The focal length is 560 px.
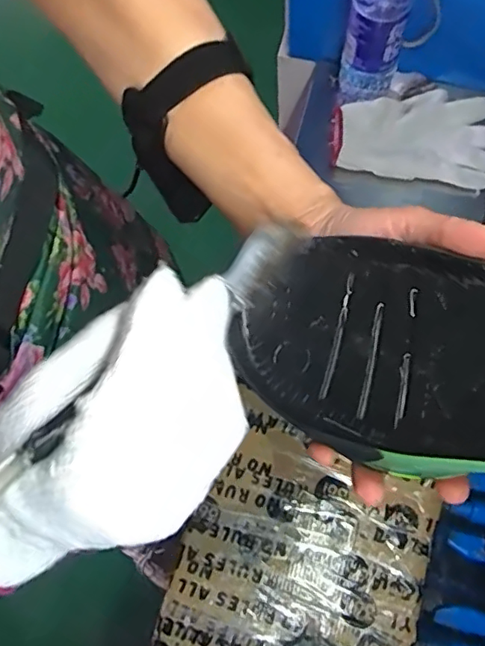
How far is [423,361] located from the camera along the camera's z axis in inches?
9.91

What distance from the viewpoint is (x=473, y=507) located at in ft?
1.869

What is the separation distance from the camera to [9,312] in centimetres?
33.8

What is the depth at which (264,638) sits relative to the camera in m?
0.516

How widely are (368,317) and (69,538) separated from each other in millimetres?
166

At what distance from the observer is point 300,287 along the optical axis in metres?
0.291

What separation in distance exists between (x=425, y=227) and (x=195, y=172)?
14.3cm

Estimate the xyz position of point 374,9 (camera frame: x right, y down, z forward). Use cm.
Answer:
(13.2, -31.1, 57.9)

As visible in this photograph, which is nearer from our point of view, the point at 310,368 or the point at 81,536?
the point at 81,536

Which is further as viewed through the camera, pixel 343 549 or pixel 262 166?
pixel 343 549

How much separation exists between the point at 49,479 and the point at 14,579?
0.091m

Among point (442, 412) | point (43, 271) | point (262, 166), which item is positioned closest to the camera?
point (442, 412)

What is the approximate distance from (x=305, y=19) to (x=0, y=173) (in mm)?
541

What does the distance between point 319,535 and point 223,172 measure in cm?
38.1

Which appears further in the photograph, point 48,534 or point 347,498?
point 347,498

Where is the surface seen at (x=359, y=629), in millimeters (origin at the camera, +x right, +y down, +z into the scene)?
(112, 294, 510)

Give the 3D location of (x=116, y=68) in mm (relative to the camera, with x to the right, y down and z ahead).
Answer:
(-75, -152, 352)

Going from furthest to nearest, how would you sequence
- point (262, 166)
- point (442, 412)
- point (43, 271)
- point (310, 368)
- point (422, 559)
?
point (422, 559), point (43, 271), point (262, 166), point (310, 368), point (442, 412)

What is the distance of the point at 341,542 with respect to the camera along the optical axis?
540mm

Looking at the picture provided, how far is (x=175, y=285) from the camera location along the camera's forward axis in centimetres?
23.5

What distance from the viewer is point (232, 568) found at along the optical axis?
1.762ft

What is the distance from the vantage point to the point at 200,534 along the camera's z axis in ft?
1.799

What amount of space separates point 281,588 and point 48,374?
1.321ft
